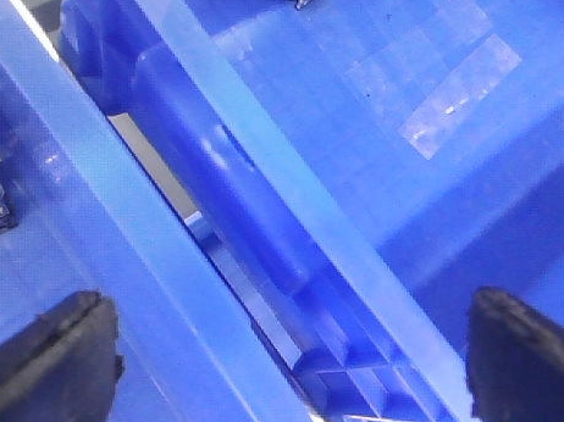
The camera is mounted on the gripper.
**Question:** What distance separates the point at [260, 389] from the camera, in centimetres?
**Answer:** 19.2 cm

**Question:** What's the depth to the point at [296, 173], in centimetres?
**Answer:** 22.2 cm

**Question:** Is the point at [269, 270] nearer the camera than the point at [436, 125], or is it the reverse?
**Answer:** The point at [269, 270]

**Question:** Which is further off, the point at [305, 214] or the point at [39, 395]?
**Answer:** The point at [305, 214]

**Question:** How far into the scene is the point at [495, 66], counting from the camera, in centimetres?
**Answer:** 48.9 cm

